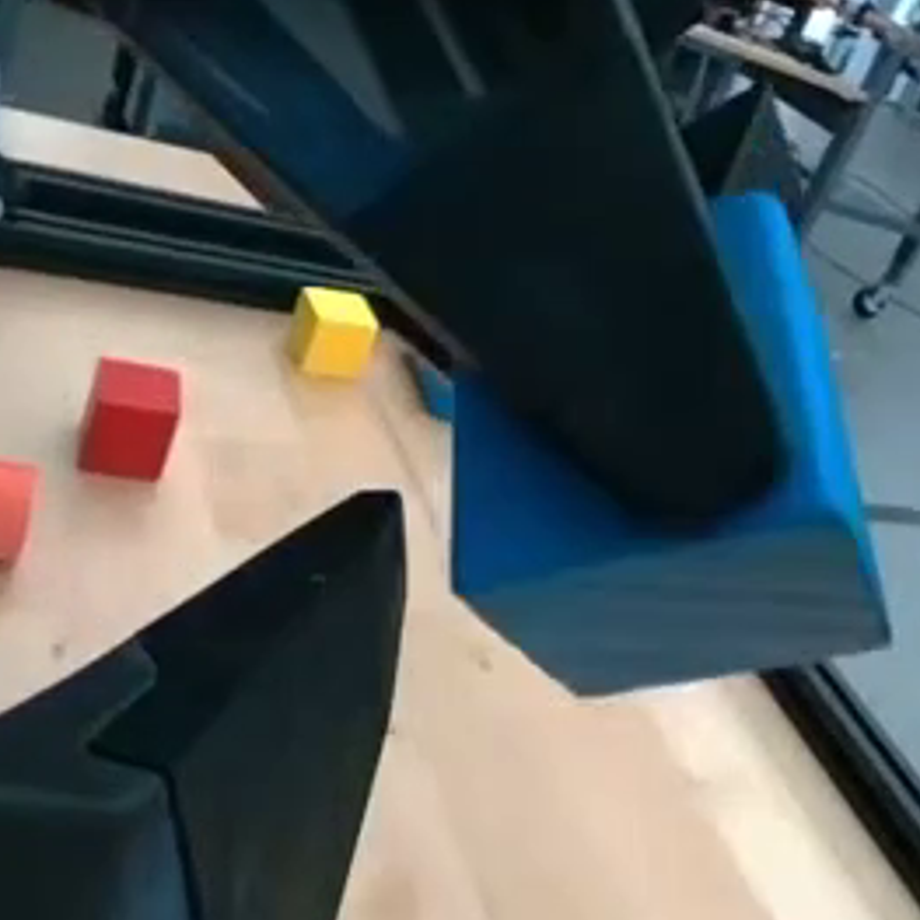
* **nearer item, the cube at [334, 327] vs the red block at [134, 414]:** The red block.
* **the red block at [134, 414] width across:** 3.0 centimetres.
